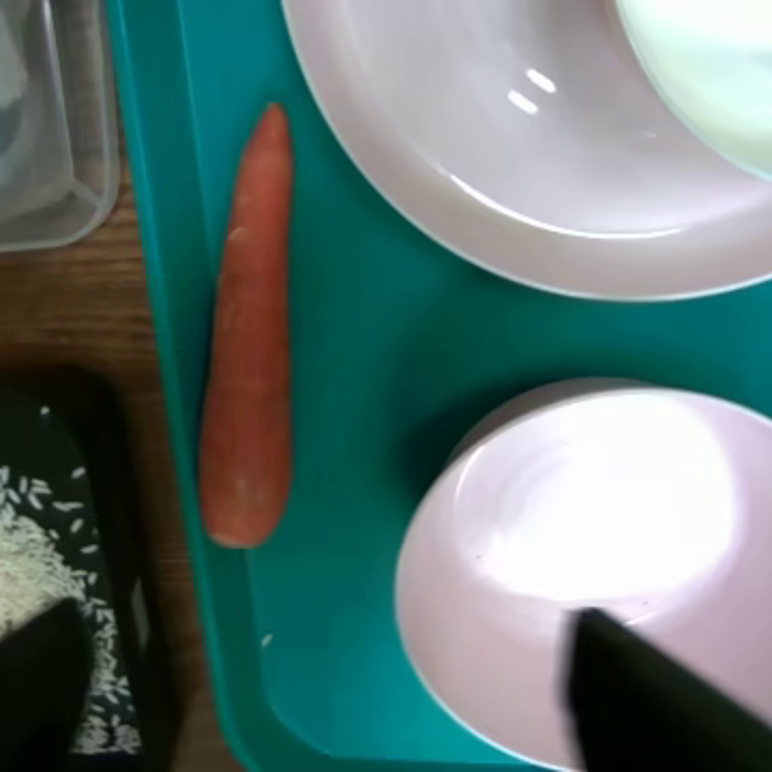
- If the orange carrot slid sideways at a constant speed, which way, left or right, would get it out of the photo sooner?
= left
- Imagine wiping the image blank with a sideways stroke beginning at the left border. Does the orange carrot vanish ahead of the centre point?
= yes
